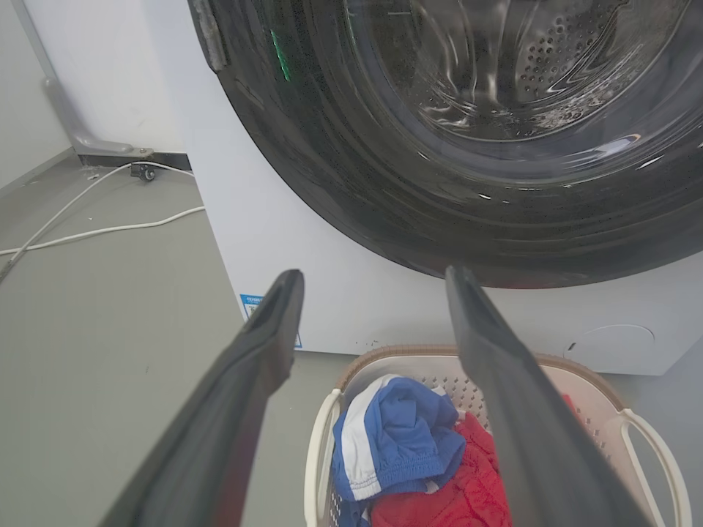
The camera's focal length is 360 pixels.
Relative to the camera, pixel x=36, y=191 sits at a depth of 98.8 cm.
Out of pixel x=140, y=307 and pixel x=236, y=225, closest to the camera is pixel x=236, y=225.
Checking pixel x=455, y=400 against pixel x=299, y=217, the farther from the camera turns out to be pixel x=455, y=400.
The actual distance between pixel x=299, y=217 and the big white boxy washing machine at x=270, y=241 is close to 5.2 cm.
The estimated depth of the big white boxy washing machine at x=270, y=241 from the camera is 41.0 cm.
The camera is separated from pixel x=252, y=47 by 24.9 cm.
